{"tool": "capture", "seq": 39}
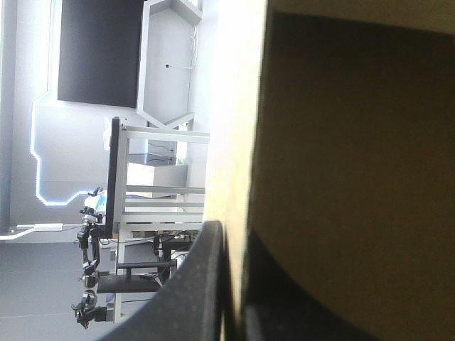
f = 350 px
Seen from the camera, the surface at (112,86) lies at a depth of 4.79 m.
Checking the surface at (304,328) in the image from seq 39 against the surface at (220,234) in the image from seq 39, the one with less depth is the surface at (304,328) in the image from seq 39.
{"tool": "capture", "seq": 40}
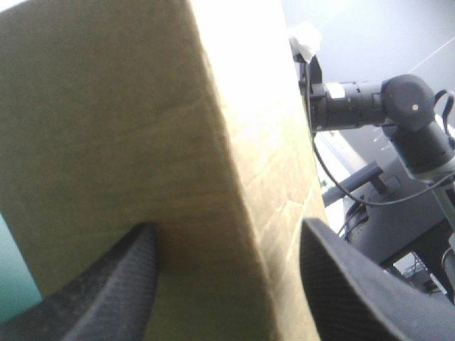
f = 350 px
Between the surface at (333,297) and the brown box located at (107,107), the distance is 0.08 m.
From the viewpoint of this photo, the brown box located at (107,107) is 0.11 m away.
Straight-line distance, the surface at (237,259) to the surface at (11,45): 0.10 m.
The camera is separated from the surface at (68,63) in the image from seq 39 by 4.64 m.
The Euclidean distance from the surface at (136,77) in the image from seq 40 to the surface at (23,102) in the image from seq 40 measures 0.05 m.
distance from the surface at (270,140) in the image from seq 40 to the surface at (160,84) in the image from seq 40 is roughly 0.06 m
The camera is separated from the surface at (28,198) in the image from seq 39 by 4.54 m.
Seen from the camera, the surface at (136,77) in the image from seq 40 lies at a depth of 0.10 m.
